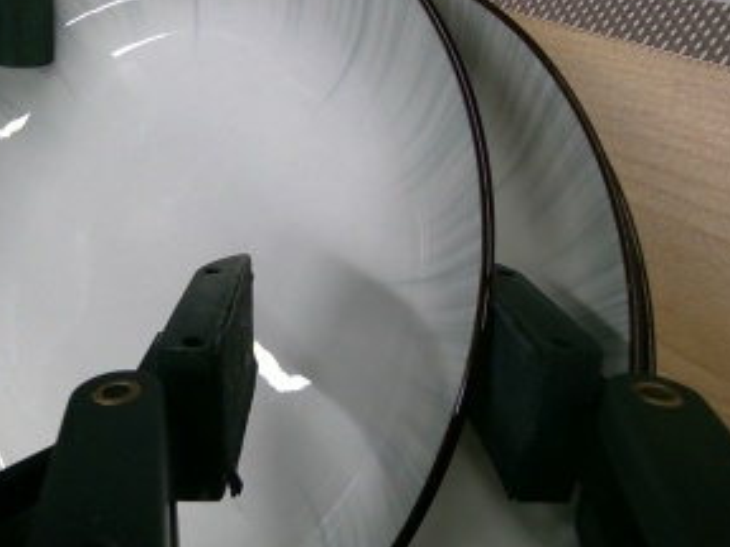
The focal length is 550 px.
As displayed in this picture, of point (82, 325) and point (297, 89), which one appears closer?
point (297, 89)

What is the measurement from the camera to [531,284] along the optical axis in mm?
90

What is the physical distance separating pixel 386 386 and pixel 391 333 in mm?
10

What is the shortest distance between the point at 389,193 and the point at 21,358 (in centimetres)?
13.7

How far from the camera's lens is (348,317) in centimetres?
11.6

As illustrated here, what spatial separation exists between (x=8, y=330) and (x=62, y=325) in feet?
0.070

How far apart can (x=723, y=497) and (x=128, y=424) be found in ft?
0.201

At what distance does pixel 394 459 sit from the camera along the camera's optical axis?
0.099 meters

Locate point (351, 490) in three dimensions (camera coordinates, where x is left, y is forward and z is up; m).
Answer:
(0.003, 0.102, -0.040)

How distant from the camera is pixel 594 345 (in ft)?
0.238

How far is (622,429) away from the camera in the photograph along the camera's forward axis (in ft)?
0.213

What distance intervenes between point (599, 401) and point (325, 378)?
0.057 metres

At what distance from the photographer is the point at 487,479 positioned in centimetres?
9.1

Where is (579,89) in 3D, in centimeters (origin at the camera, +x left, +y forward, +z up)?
(-4.7, 12.9, 4.1)

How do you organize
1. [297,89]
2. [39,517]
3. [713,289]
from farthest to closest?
[297,89], [713,289], [39,517]

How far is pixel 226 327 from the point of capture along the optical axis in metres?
0.078

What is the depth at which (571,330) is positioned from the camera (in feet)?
0.249

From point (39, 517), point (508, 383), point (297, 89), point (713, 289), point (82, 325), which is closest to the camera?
point (39, 517)

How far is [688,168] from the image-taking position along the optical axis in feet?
0.379

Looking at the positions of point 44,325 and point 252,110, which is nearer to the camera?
point 252,110

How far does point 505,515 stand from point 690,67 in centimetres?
9.7

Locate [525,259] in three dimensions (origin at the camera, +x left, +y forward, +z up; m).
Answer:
(-0.027, 0.098, 0.002)

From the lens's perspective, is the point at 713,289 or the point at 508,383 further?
the point at 713,289
